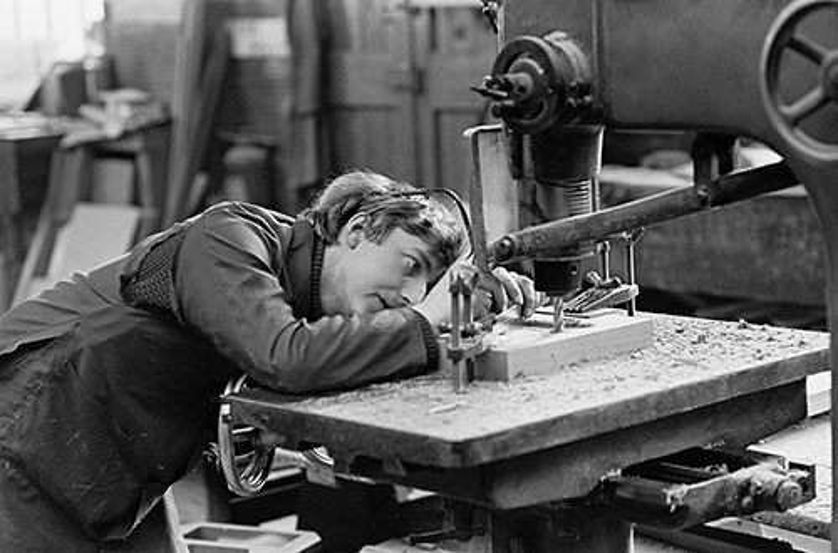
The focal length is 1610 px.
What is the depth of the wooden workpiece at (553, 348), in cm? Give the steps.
Endpoints: (474, 359), (654, 328)
Real span ≈ 21.8 cm
Span in pixels = sqrt((654 - 474)^2 + (359 - 328)^2) = 183 px
Depth = focal length * real span / span in pixels = 1610 * 21.8 / 183 = 191.8 cm
